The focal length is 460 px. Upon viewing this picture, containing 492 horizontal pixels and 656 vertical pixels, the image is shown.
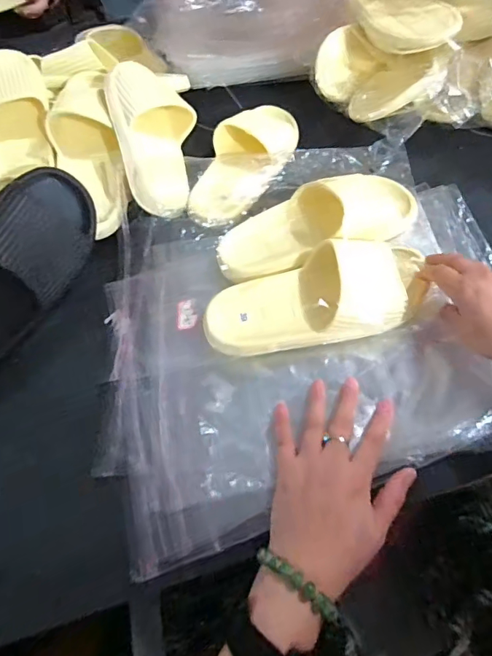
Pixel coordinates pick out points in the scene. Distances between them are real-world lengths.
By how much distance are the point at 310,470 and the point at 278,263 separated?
0.736ft

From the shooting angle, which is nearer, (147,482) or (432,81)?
(147,482)

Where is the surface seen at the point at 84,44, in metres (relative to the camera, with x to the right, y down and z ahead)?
(-0.242, -0.425, 0.658)

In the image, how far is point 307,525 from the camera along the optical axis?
405 mm

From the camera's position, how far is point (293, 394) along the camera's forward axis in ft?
1.58

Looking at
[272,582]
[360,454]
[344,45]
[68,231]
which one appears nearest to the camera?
[272,582]

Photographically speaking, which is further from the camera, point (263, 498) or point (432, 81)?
point (432, 81)

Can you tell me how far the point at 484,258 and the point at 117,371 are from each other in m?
0.42

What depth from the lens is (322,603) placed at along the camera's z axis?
0.38 metres

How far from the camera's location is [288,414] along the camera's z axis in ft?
1.55

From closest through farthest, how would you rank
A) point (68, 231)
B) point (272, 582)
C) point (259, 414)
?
1. point (272, 582)
2. point (259, 414)
3. point (68, 231)

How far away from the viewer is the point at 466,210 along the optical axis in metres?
0.53

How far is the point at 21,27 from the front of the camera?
1019 millimetres

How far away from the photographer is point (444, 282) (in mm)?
426

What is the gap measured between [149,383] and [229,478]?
0.404 feet

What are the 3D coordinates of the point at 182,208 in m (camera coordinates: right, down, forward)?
(-0.080, -0.156, 0.591)

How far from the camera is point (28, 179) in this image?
52.7cm

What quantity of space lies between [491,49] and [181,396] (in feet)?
1.94

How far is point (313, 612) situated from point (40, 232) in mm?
427

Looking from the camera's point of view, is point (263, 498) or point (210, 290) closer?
point (263, 498)

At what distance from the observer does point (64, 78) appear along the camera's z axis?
657 millimetres

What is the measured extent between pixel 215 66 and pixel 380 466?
2.053 feet

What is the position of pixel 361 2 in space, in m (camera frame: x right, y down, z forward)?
(0.167, -0.476, 0.587)
